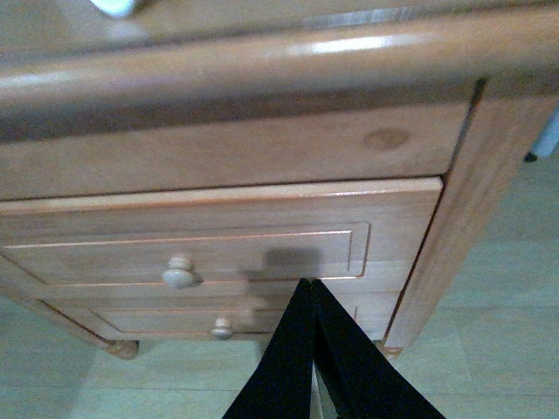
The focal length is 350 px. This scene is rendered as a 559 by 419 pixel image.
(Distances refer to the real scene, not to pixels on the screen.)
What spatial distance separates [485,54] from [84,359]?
0.67 meters

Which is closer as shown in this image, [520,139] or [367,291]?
[520,139]

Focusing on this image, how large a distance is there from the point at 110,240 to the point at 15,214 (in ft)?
0.20

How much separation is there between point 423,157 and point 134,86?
142mm

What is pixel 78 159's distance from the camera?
7.48 inches

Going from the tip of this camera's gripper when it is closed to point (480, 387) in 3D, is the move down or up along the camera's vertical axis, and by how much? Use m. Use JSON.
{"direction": "down", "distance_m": 0.218}

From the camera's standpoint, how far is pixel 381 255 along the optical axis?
0.25 m

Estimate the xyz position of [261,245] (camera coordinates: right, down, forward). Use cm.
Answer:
(-1.3, 2.3, 24.7)

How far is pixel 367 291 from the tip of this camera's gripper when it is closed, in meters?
0.21

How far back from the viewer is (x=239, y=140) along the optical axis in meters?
0.17

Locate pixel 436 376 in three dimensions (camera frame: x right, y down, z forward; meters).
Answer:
(0.223, 0.232, 0.491)

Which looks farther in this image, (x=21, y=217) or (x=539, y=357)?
(x=539, y=357)

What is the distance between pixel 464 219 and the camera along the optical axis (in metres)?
0.22

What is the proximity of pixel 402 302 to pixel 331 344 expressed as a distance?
0.882ft

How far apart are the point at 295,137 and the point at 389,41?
0.06m

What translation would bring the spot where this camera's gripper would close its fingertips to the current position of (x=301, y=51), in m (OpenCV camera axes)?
(0.000, -0.081, 0.024)

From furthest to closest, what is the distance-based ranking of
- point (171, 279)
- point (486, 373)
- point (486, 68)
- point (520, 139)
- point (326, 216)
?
point (486, 373) > point (171, 279) > point (326, 216) > point (520, 139) > point (486, 68)

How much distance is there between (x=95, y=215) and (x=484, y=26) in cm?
22.8

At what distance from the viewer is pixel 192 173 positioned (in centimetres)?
19.5

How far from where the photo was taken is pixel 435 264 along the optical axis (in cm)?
26.3

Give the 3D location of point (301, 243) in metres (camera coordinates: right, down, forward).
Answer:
(0.015, 0.021, 0.245)

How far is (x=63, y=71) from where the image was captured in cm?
13.7

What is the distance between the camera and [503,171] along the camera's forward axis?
0.608ft

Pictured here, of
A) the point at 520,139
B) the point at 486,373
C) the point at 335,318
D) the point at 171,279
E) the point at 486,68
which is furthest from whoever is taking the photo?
the point at 486,373

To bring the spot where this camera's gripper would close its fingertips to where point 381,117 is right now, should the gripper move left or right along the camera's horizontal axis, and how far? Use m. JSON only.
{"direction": "right", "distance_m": 0.039}

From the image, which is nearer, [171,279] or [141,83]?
[141,83]

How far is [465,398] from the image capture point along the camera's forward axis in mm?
470
